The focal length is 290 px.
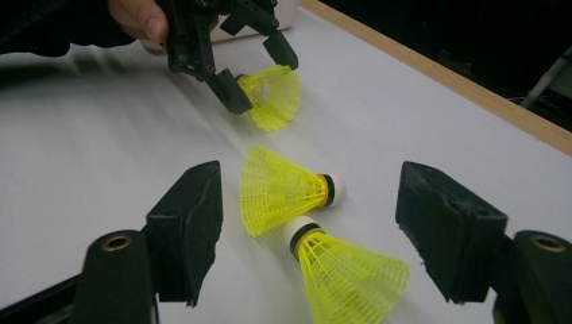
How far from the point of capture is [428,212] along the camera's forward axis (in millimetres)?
81

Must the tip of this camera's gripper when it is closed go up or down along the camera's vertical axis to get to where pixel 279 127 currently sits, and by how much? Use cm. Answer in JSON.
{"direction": "up", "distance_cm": 4.2}

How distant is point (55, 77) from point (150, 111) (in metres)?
0.125

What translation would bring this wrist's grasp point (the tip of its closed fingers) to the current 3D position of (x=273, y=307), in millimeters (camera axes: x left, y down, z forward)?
(17, 85, 73)

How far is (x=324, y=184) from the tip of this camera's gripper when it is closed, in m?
0.115

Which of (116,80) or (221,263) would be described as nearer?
(221,263)

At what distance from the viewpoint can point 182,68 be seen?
23.5 centimetres

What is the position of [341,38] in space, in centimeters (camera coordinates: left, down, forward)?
(-9.1, -19.8, 46.9)

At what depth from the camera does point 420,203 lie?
0.085 metres

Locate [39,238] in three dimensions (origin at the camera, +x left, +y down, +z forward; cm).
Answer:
(16.8, 5.2, 19.9)

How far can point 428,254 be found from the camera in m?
0.082

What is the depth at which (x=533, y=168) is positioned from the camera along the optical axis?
0.990 feet

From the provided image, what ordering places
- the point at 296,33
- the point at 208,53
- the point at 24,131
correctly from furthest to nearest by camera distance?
the point at 296,33
the point at 24,131
the point at 208,53

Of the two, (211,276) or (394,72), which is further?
(394,72)

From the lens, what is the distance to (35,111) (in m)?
0.284

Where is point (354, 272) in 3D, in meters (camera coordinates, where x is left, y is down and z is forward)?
(-0.035, 0.057, 0.151)

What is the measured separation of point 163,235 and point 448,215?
6.9cm

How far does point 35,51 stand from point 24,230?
0.209 meters

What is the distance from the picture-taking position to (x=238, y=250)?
208mm

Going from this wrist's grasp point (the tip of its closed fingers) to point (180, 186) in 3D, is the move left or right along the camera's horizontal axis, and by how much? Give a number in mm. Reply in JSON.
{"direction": "left", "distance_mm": 38}

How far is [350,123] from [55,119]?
294 mm

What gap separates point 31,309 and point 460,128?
0.404 metres

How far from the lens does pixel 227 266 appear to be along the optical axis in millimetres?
199

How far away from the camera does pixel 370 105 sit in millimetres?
348

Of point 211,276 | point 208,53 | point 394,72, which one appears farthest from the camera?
point 394,72

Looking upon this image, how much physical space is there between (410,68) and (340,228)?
30.3 centimetres
